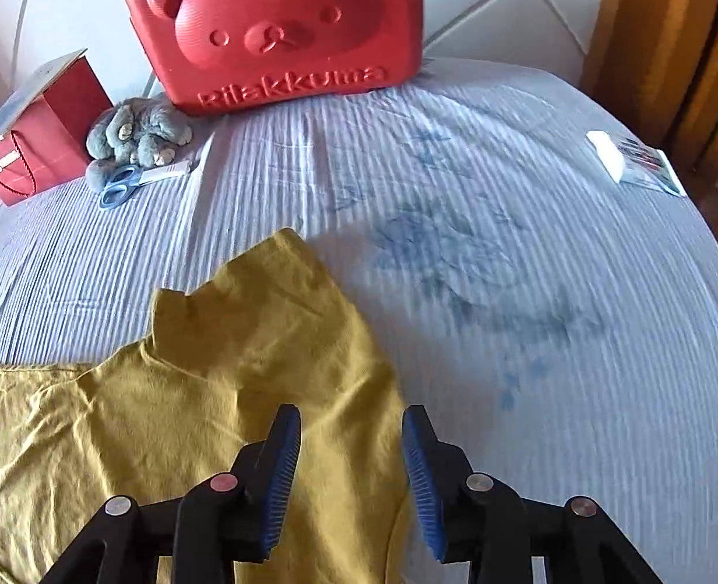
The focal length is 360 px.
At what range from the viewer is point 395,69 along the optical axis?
32.8cm

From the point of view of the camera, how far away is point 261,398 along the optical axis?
8.15 inches

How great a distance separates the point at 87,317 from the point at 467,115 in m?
0.425

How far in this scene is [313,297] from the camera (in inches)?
9.34

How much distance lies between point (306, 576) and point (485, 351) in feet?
0.576

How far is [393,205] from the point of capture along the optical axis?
11.06 inches

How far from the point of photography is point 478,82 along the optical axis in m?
0.380

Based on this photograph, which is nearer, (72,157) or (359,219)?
(359,219)

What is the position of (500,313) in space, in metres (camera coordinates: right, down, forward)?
(0.096, 0.013, 0.229)

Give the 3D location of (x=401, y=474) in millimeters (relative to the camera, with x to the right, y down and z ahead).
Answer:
(23, 97, 174)

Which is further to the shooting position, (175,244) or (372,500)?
(175,244)

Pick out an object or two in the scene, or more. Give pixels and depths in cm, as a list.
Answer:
- counter (556, 305): 22.9 cm

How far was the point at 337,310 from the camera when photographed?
0.760 feet

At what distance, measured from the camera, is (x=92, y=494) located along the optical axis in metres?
0.179

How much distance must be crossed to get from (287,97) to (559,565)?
42.4 cm

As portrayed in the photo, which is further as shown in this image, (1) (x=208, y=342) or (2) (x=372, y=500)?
(1) (x=208, y=342)

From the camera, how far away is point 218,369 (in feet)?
0.709

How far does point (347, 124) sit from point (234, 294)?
216 millimetres
